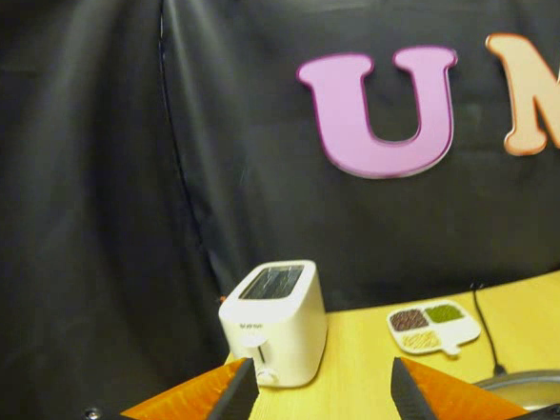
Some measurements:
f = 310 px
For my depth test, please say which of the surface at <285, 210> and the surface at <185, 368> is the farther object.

Seen from the camera, of the surface at <285, 210> and the surface at <185, 368> the further one is the surface at <285, 210>.

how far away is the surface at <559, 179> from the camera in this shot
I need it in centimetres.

From where the picture was taken, the surface at <559, 179> is about 46.2 cm away.

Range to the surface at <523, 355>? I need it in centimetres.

Judging by eye, the surface at <523, 355> is 31.7 cm from the camera.

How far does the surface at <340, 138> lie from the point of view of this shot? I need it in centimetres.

From the lens, the surface at <340, 138> is about 57.9 cm away.

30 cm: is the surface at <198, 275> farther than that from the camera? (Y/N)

Y

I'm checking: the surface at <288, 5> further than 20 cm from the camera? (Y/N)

Y

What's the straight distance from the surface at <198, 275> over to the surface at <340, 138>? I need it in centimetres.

Straight-line distance, the surface at <198, 275> to the surface at <340, 138>: 43.5 cm.

